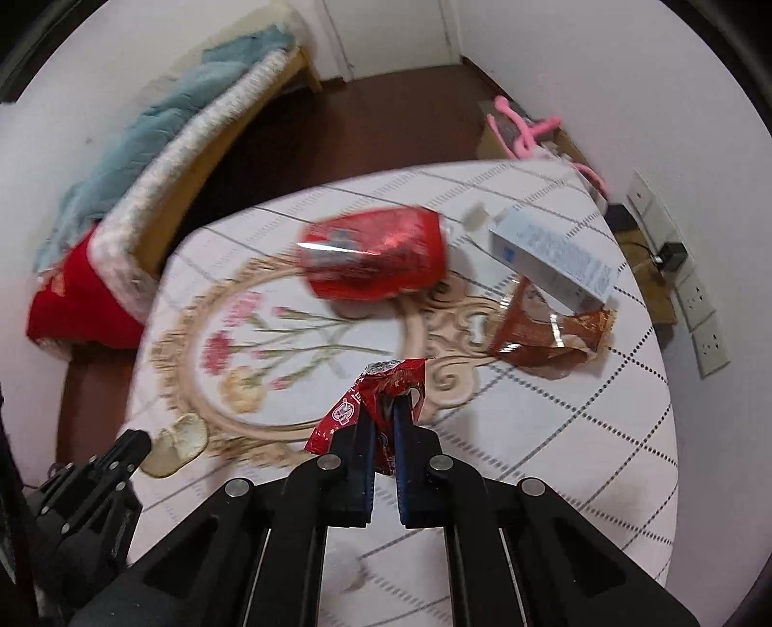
direction to move the red can at column 379, row 253 to reach the brown snack wrapper at column 526, row 333, left or right: right
The red can at column 379, row 253, as compared with the white carton at column 567, row 270, is found further to the left in the image.
